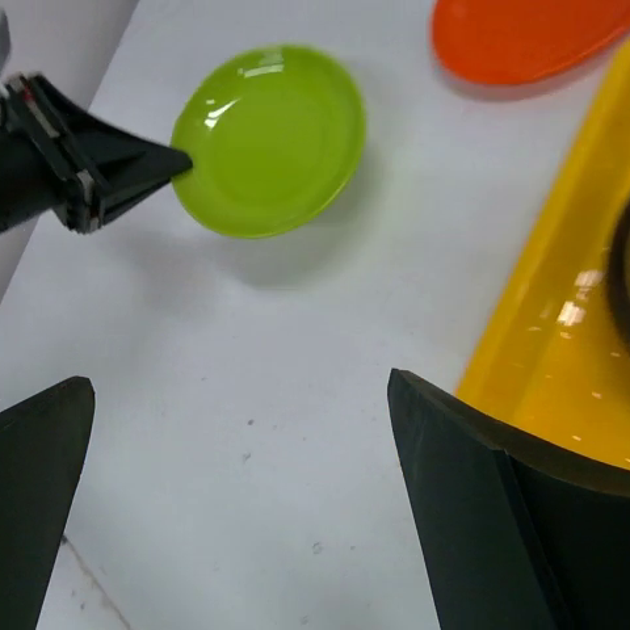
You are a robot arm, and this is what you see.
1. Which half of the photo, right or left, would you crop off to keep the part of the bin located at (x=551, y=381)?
left
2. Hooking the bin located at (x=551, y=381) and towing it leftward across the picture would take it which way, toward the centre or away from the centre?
toward the centre
